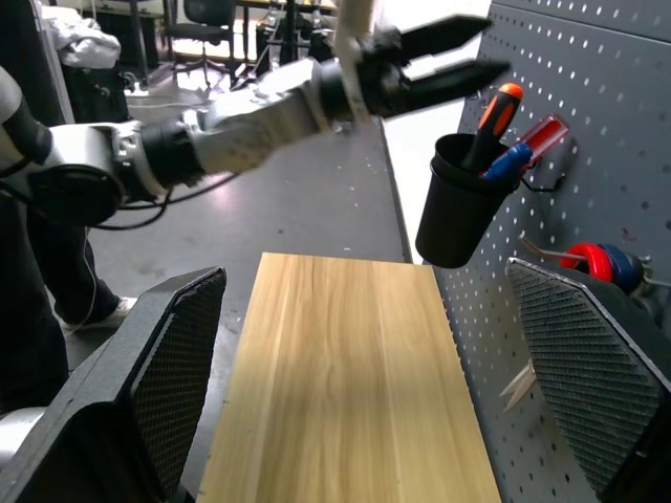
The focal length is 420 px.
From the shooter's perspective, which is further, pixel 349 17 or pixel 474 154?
pixel 474 154

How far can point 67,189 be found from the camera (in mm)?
321

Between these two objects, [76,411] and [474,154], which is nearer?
[76,411]

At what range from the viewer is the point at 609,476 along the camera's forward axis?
69 millimetres

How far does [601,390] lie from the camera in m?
0.071

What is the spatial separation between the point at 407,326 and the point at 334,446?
8.29 inches

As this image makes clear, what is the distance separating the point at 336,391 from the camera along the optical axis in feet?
1.579

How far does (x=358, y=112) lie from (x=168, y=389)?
0.286m

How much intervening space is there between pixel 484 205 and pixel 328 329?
0.285 metres

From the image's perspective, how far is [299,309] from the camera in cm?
58.8

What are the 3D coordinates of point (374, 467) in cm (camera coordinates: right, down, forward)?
(4.4, 21.6, 40.9)

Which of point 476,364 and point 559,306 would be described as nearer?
point 559,306

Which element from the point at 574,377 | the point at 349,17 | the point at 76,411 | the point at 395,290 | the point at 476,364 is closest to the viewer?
the point at 76,411

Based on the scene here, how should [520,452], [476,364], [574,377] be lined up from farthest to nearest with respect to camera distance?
[476,364], [520,452], [574,377]

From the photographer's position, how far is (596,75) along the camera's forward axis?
0.316 m

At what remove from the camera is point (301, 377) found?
493 millimetres

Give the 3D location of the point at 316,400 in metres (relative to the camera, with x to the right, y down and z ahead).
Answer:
(-0.016, 0.170, 0.469)

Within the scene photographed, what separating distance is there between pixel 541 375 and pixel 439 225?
0.314 m

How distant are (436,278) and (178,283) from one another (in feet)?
2.113

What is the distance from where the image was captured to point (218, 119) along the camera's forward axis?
327 millimetres

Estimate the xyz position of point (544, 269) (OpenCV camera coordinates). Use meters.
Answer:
(0.047, 0.004, 0.091)

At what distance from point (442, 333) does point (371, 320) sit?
101 mm

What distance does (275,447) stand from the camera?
1.377 ft
